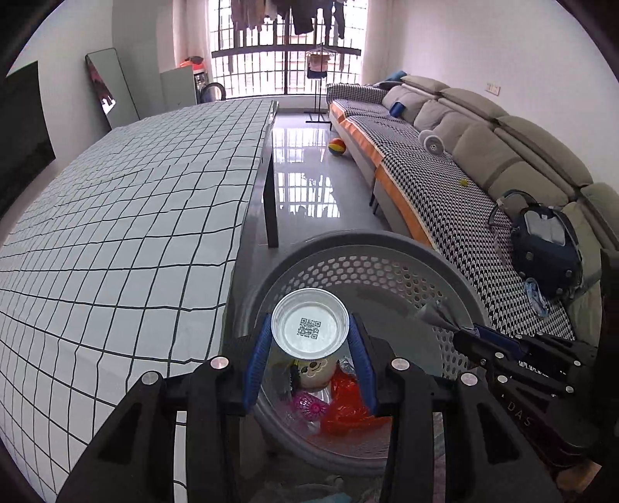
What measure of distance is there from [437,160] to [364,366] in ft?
4.584

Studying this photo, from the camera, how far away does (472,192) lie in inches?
36.45

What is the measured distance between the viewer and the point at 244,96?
9.951 feet

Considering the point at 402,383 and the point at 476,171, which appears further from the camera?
the point at 476,171

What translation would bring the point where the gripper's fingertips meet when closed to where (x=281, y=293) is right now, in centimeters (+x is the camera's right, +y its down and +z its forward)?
(-3.3, 0.4, 13.9)

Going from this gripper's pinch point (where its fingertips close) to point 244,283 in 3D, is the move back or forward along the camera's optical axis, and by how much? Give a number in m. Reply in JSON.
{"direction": "forward", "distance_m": 0.098}

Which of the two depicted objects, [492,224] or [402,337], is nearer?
[402,337]

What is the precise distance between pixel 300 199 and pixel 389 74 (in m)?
2.874

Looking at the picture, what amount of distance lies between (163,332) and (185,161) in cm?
33.4

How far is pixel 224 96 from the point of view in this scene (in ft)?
8.780

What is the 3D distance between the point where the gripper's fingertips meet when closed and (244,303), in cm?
10.2

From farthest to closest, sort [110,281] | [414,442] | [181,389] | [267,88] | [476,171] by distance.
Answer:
1. [267,88]
2. [476,171]
3. [110,281]
4. [181,389]
5. [414,442]

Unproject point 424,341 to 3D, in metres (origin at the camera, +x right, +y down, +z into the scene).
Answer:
(0.166, 0.119, 0.301)

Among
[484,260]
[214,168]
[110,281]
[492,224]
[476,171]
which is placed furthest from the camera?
[476,171]

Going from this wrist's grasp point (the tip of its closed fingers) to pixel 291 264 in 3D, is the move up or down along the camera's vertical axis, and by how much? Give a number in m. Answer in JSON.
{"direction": "up", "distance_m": 0.029}

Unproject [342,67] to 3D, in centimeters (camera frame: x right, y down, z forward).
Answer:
(53.0, -307.4, 287.6)

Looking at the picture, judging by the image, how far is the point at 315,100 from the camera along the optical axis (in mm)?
3090

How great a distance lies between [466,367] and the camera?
0.205 meters

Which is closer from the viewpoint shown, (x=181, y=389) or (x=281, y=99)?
(x=181, y=389)

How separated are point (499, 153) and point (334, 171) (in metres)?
1.309

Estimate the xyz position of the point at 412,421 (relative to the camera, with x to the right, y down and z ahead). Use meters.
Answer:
(0.029, 0.046, 0.051)

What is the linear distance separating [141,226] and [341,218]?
1.307 meters

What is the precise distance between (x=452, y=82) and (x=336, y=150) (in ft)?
4.674

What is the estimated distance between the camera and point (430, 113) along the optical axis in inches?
58.05

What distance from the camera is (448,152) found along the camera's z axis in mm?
1276

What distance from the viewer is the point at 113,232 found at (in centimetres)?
23.7

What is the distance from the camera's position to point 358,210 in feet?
5.019
